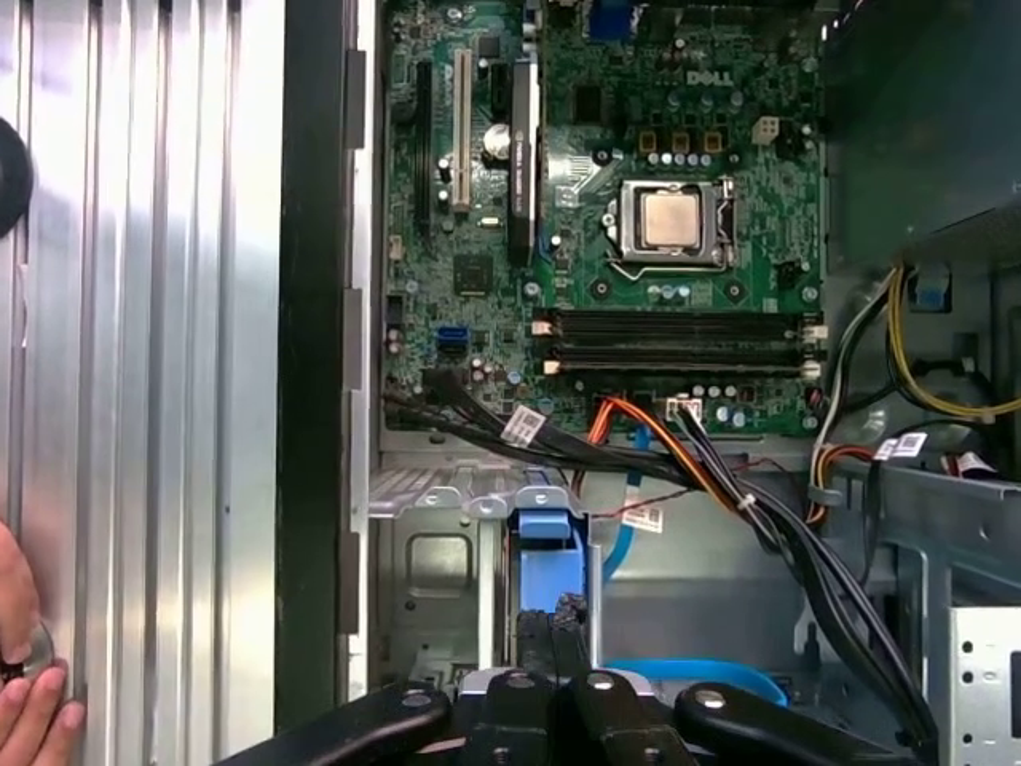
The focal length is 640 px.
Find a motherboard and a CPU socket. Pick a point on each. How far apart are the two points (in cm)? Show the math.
Motherboard: at (603, 166), depth ≈ 35.2 cm
CPU socket: at (664, 224), depth ≈ 34.7 cm
Gap across the image ≈ 4.7 cm
Depth gap = 35.2 - 34.7 = 0.5 cm
Straight-line distance = sqrt(gap across the image^2 + depth gap^2) = sqrt(4.7^2 + 0.5^2) = 4.7 cm
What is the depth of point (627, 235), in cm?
34.8
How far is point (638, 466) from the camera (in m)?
0.29
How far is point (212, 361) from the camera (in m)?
0.36
